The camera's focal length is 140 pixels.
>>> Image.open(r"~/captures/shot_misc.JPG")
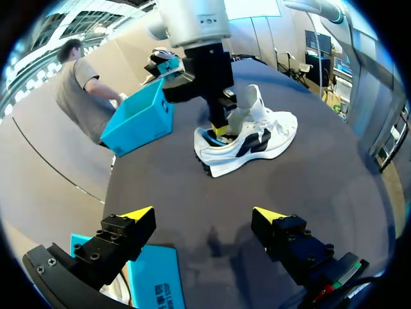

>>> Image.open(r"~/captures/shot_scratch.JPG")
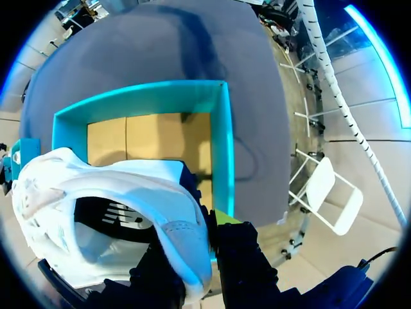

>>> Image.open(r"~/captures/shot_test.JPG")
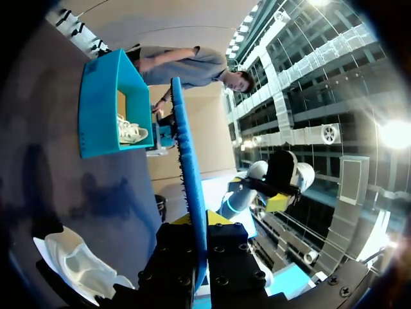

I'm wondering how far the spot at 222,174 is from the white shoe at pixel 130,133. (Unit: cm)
Around 209.7 cm
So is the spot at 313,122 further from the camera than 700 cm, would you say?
No
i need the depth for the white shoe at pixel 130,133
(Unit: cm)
Around 43.4 cm
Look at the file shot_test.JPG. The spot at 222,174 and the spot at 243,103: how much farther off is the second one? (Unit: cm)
Around 408.4 cm
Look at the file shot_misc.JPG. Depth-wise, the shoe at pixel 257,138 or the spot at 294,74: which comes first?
The shoe at pixel 257,138
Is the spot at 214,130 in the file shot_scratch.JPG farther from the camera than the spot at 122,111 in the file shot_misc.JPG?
No
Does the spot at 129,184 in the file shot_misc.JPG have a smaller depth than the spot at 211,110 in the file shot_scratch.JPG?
No
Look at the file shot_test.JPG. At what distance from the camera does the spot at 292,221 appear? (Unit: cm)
Around 463.0 cm
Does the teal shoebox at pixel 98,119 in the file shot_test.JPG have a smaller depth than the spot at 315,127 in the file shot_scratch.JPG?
Yes
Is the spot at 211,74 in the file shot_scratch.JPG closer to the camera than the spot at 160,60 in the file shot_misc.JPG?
Yes
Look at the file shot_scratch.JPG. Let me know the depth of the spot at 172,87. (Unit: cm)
Around 17.7 cm
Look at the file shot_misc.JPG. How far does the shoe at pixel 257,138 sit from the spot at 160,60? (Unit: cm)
Around 188.2 cm
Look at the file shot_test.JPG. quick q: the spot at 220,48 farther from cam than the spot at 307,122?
No
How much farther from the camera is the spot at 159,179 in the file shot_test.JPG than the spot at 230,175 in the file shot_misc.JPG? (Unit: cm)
194.5 cm
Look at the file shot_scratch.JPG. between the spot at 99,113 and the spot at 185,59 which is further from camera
The spot at 185,59
